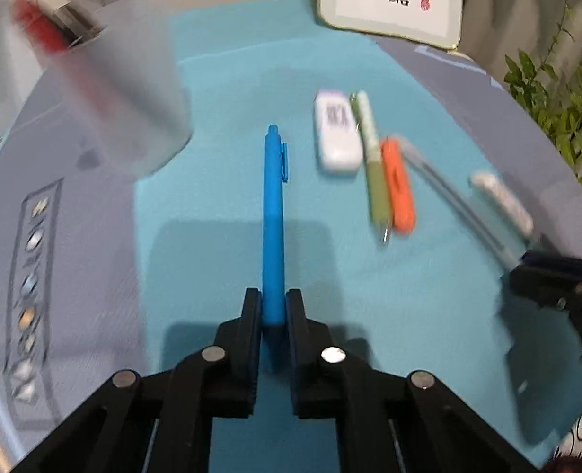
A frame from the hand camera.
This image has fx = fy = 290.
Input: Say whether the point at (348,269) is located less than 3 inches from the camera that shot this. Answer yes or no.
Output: no
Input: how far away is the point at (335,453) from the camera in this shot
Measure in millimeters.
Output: 96
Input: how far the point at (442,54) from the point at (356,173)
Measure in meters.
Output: 0.264
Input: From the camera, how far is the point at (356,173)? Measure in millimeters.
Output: 167
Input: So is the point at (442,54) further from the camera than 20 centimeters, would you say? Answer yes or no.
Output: yes
